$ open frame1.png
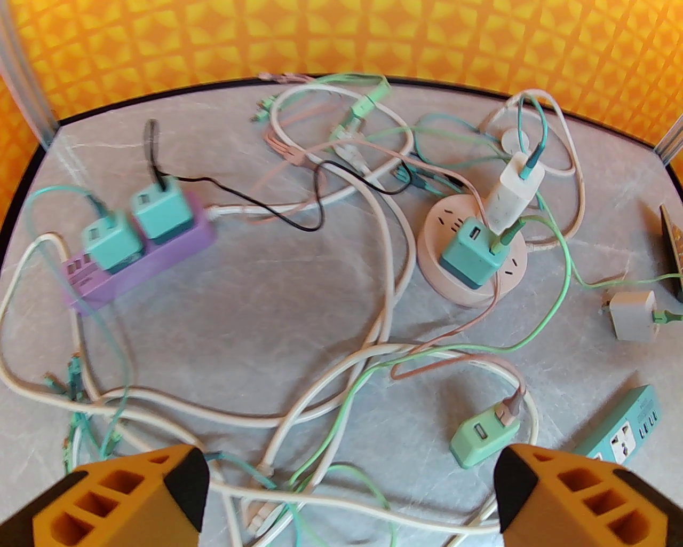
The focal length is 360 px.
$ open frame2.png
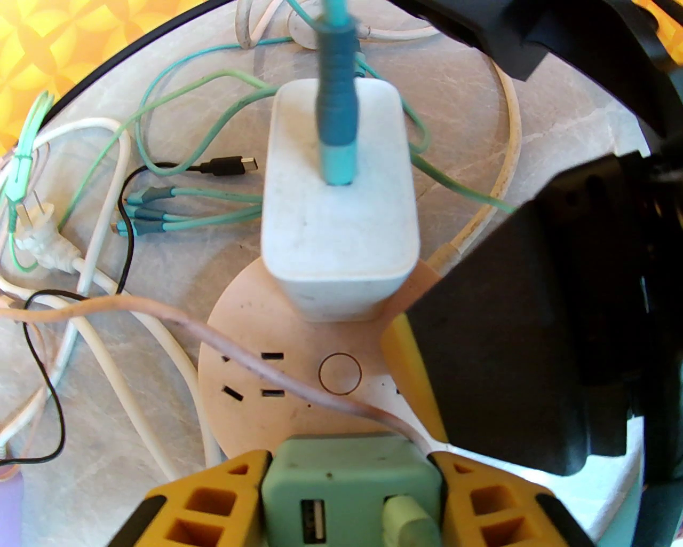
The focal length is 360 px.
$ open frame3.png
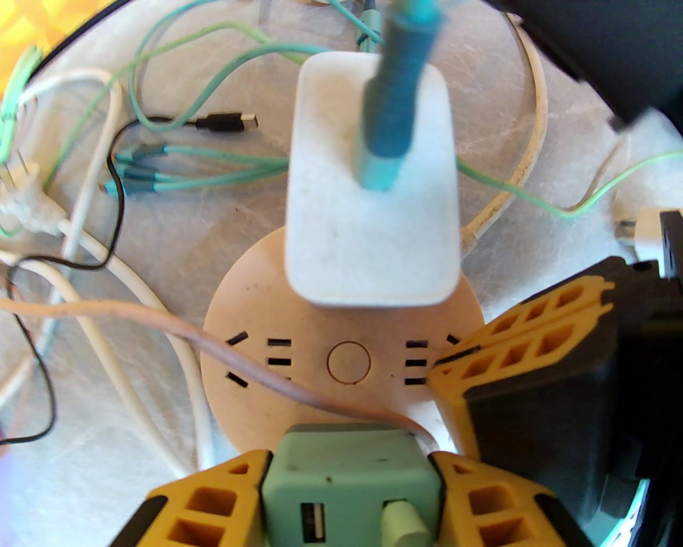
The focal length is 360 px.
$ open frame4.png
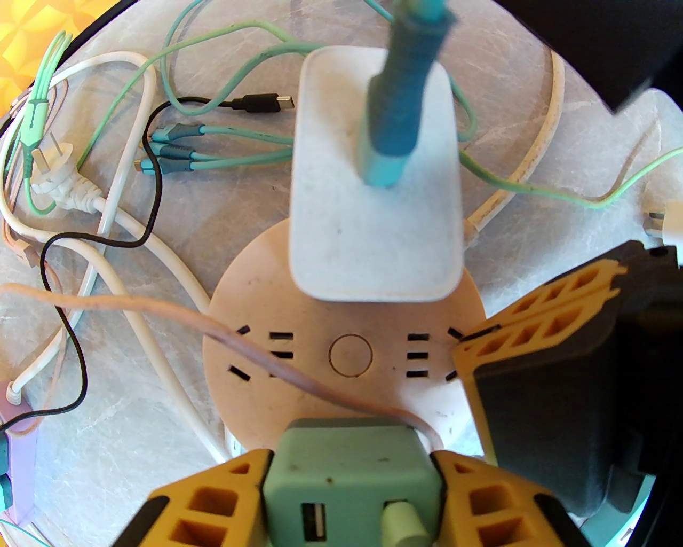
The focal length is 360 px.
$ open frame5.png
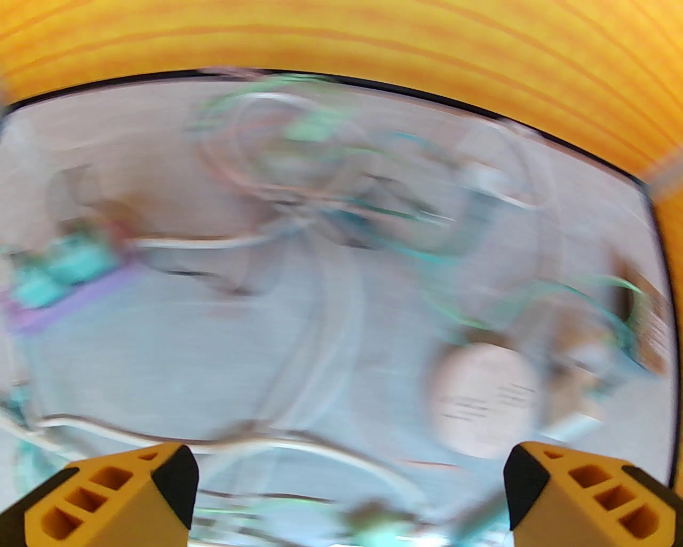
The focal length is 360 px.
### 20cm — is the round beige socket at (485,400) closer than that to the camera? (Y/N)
N.

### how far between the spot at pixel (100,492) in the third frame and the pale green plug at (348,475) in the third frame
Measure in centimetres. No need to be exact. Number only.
17

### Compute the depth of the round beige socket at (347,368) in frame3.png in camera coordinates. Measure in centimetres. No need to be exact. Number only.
11

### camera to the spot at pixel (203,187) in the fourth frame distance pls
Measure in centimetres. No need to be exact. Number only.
15

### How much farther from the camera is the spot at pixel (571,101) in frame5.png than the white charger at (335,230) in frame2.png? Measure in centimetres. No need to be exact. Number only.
31

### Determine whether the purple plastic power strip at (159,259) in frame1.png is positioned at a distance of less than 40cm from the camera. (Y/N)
Y.

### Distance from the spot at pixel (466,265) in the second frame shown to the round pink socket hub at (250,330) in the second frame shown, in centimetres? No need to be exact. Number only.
7

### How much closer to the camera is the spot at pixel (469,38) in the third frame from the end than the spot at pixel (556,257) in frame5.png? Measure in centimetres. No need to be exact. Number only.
22

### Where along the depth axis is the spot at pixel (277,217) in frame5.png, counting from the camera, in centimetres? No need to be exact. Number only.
31

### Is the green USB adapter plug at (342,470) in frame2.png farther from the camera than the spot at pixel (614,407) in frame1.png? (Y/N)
N.

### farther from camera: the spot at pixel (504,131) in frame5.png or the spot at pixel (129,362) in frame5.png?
spot at pixel (504,131) in frame5.png

